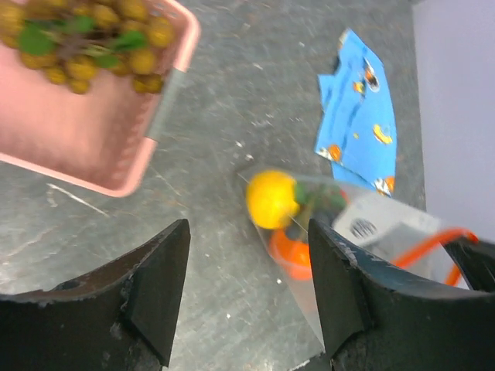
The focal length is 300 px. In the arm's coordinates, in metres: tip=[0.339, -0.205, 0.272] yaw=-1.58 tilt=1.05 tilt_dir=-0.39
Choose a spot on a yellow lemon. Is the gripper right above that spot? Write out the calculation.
Yellow lemon: at (271, 199)
Where the gripper would land: (135, 212)
Error right in the picture ≈ 0.148 m
Error up in the picture ≈ 0.015 m
Picture right, in the arm's axes = (cos(yaw), sin(yaw)) = (cos(-1.58), sin(-1.58)) = (-0.009, -1.000)
Picture up, in the arm's axes = (-sin(yaw), cos(yaw)) = (1.000, -0.009)
Move = error right * picture right + error up * picture up = 0.148 * (-0.009, -1.000) + 0.015 * (1.000, -0.009) = (0.014, -0.148) m
New position = tip + move = (0.339, -0.205) + (0.014, -0.148) = (0.353, -0.353) m
Length of the move = sqrt(0.014^2 + (-0.148)^2) = 0.149 m
Lined up (within 0.02 m)? 0.149 >= 0.02, so no
